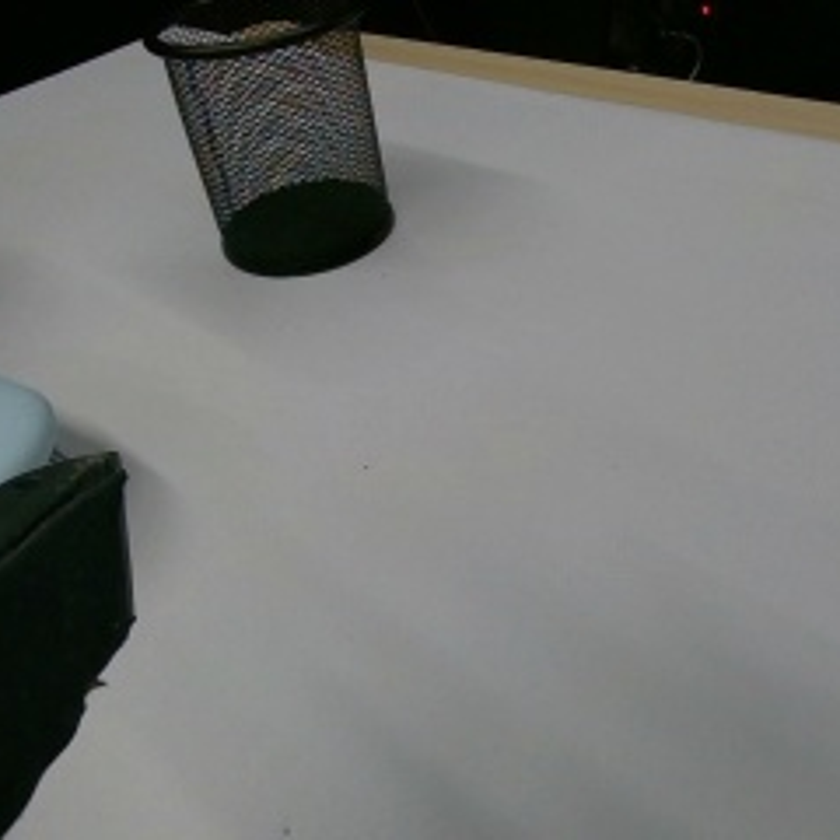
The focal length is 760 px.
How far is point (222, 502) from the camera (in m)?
0.243
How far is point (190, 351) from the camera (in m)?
0.307
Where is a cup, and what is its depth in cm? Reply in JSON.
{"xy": [260, 57], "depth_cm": 27.7}
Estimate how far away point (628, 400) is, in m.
0.252
